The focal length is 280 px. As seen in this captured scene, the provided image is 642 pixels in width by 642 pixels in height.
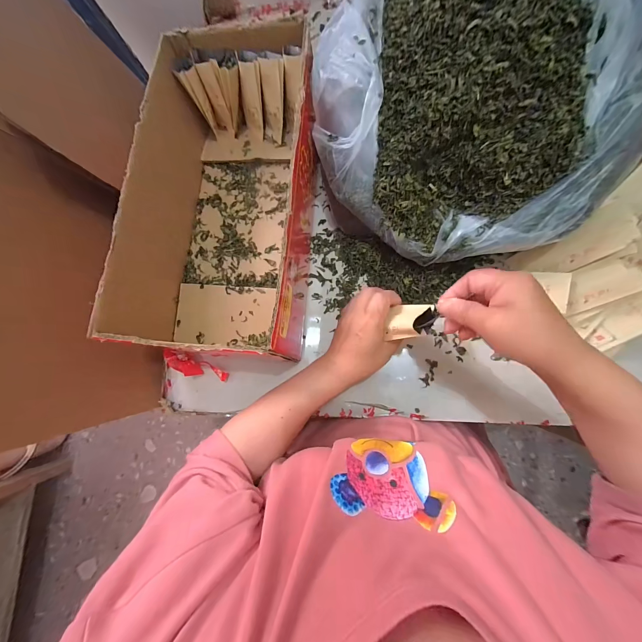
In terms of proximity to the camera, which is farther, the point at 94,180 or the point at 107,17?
the point at 107,17

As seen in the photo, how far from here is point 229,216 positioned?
0.487 meters

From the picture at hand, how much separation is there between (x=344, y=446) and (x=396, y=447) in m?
0.054

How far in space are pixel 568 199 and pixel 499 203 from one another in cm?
6.4

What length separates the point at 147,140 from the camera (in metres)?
0.393

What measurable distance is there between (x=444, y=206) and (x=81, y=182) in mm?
478

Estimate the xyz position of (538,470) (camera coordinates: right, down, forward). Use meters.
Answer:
(0.717, 0.493, 0.931)

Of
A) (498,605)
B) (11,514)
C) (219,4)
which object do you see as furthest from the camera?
(11,514)

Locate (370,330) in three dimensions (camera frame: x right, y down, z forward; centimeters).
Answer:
(5.7, 1.1, 32.2)

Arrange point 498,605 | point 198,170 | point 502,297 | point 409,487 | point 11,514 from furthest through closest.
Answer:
point 11,514, point 198,170, point 409,487, point 502,297, point 498,605

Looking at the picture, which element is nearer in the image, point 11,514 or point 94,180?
point 94,180

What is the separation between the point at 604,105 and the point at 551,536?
1.377ft

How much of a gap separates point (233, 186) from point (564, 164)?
1.537ft

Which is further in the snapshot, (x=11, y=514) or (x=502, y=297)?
(x=11, y=514)

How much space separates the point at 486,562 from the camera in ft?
0.664

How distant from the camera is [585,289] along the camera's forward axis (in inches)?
14.04

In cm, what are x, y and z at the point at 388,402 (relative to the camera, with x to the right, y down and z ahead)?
(9.6, 11.5, 39.8)

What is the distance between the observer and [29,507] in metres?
1.019

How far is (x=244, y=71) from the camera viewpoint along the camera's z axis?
42.0 cm

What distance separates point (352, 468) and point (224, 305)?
0.301 m

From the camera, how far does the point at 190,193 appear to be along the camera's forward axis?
0.486 m

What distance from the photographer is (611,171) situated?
29.9cm

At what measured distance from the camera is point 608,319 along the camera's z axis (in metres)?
0.358
